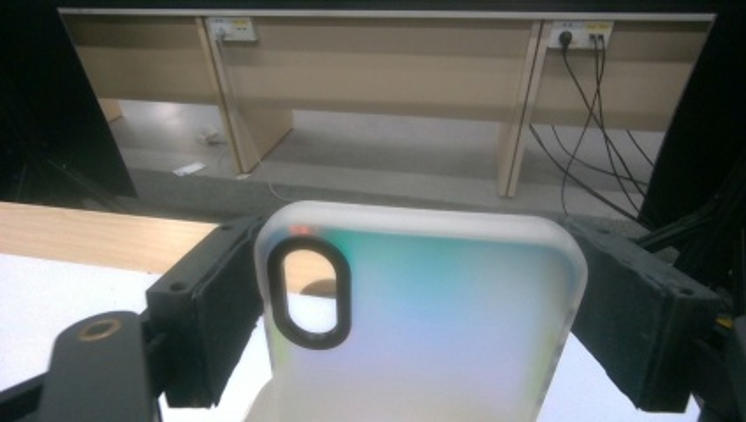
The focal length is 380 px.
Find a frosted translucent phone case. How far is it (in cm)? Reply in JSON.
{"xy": [467, 280], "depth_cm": 7.9}
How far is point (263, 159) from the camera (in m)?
1.91
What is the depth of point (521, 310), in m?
0.08
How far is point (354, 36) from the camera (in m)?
1.38
